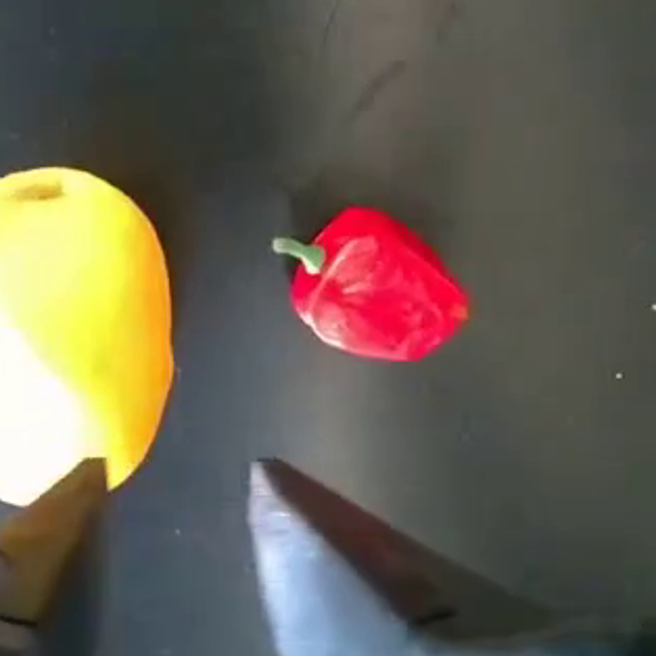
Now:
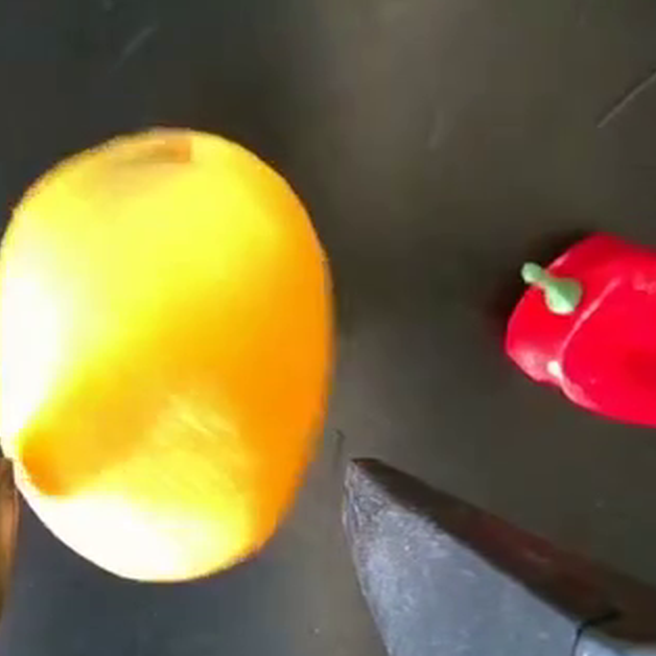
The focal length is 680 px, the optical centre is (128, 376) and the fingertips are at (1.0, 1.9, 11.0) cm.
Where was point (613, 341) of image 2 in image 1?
[348, 295]
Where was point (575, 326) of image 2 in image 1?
[321, 284]
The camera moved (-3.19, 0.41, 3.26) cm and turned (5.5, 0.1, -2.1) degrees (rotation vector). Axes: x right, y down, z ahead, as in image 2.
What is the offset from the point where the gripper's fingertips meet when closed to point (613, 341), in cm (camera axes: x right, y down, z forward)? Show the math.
Match in image 1: (348, 295)
Lens distortion: small
With the camera's turn undone = (348, 295) rotated by (-5.5, -0.1, 2.1) degrees = (347, 369)
Disparity in x = 347 - 613 = -266 px
Pixels from centre = 347 - 128 = 219 px
Depth = (focal length * move right - pixels from centre * move ahead) / disparity = (680 * (-3.19) - 219 * 3.26) / (-266) = (-2169.2 - 713.94) / (-266) = -2883.14 / (-266) = 10.8 cm
Right of the camera = (x - centre x) * depth / focal length = (613 - 128) * 10.8 / 680 = 7.7 cm
Down from the camera = (y - centre y) * depth / focal length = (341 - 376) * 10.8 / 680 = -0.6 cm
From the fingertips = (right, down, depth) - fingertips = (7.7, -0.6, 10.8) - (1.0, 1.9, 11.0) = (6.7, -2.5, -0.2) cm
Between the fingers? no
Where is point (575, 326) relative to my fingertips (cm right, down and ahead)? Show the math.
Match in image 1: (321, 284)
Lens distortion: small
With the camera's turn undone = (321, 284) rotated by (-5.5, -0.1, 2.1) degrees = (320, 357)
Disparity in x = 320 - 575 = -255 px
Pixels from centre = 320 - 128 = 192 px
Depth = (focal length * move right - pixels from centre * move ahead) / disparity = (680 * (-3.19) - 192 * 3.26) / (-255) = (-2169.2 - 625.92) / (-255) = -2795.12 / (-255) = 11.0 cm
Right of the camera = (x - centre x) * depth / focal length = (575 - 128) * 11.0 / 680 = 7.2 cm
Down from the camera = (y - centre y) * depth / focal length = (326 - 376) * 11.0 / 680 = -0.8 cm
From the fingertips = (right, down, depth) - fingertips = (7.2, -0.8, 11.0) - (1.0, 1.9, 11.0) = (6.2, -2.7, 0.0) cm
Between the fingers? no
